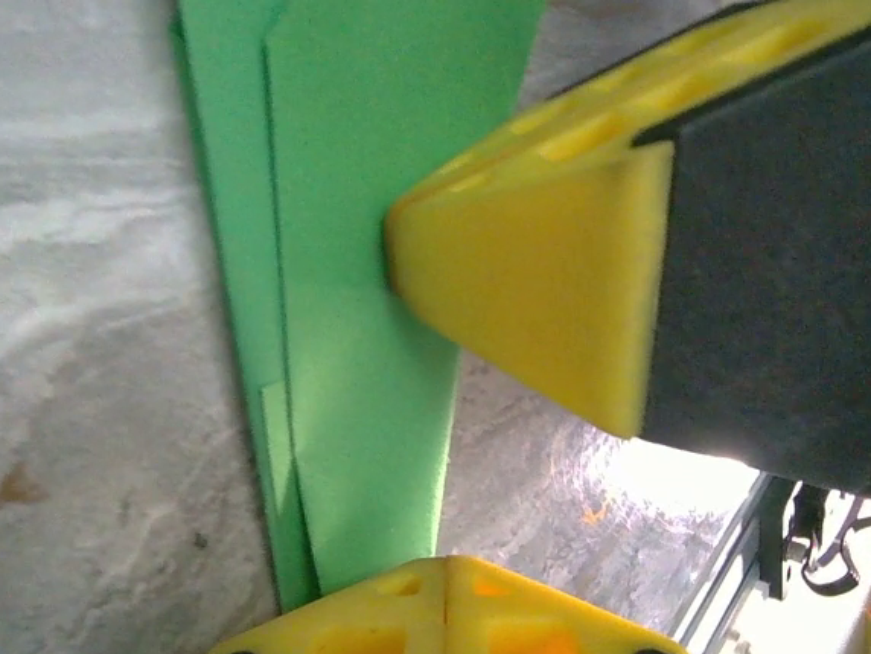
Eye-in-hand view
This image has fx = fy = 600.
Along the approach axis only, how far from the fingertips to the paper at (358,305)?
Approximately 0.5 in.
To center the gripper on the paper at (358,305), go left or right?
Easy: left.
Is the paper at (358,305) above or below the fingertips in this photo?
The paper at (358,305) appears above the fingertips in the photo.
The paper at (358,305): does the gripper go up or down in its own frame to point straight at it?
Go up.
